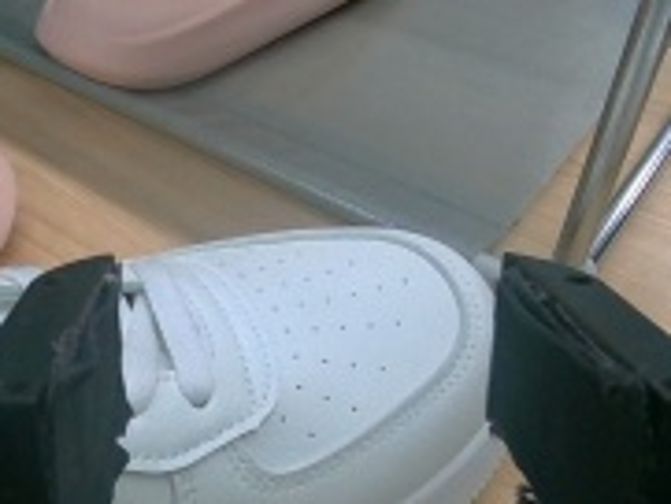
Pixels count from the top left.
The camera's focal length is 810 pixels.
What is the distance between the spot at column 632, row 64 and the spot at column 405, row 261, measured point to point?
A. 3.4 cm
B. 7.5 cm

B

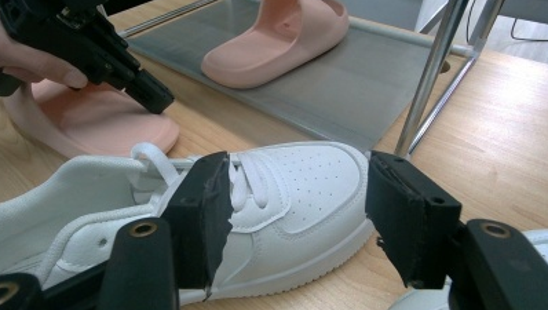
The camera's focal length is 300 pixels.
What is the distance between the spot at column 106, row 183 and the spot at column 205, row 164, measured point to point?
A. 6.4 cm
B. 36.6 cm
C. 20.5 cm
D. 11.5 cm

D

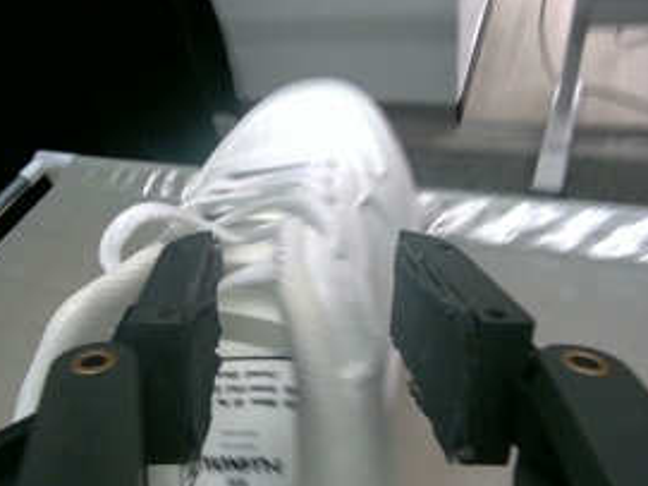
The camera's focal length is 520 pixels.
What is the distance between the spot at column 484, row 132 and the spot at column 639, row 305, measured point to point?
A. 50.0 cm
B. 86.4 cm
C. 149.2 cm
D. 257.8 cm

C

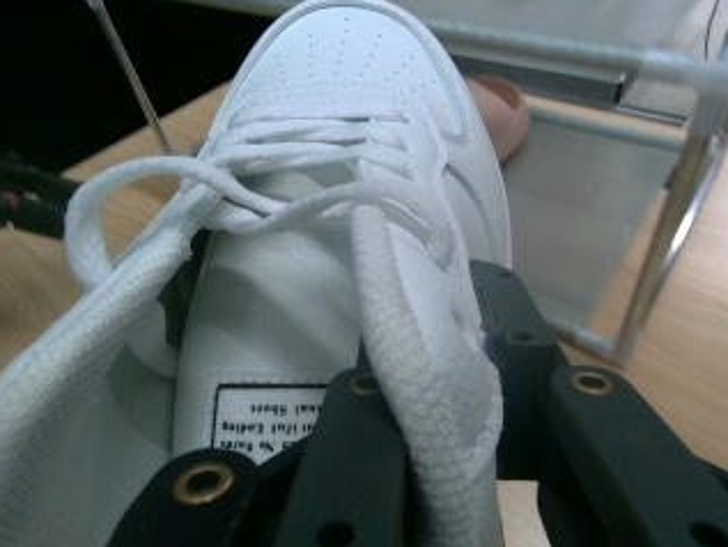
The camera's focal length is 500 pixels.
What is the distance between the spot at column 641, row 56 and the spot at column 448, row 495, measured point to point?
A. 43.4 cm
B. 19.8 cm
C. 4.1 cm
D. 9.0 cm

B

